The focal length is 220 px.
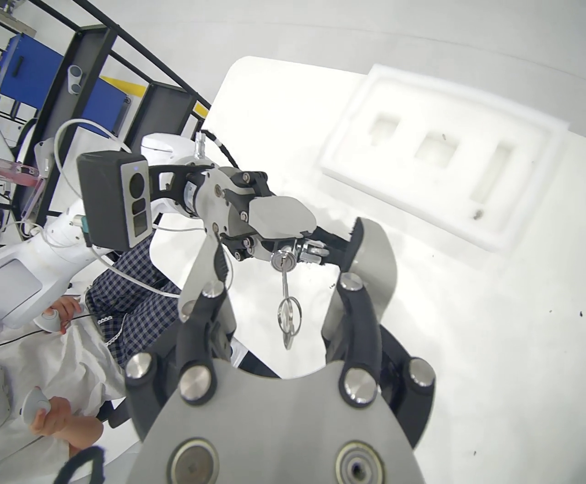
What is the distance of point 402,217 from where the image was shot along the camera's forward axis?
1.214 feet

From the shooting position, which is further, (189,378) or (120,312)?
(120,312)

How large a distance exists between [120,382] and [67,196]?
220.5cm

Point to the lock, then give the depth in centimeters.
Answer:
[281, 261], 18.2 centimeters

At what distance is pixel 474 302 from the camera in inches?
12.59

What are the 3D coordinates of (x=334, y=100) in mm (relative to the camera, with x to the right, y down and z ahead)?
(99, -267, 435)

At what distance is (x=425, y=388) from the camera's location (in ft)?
0.206

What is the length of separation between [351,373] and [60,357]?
2.946 ft

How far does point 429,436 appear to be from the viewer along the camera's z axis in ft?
1.050

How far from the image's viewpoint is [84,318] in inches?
25.64

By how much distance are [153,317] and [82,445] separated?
1.373 feet

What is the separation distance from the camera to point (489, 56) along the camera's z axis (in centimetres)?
83.5

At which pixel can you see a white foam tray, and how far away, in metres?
(438,151), 0.335 metres

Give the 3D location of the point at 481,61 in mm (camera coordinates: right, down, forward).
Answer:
(850, -741, 846)

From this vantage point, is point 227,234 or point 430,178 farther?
point 430,178

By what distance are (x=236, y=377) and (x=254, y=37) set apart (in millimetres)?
1799

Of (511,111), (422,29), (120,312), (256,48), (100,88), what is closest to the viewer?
(511,111)

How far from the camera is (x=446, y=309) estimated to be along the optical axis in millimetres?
335

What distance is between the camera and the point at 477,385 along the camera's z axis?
30.5 centimetres
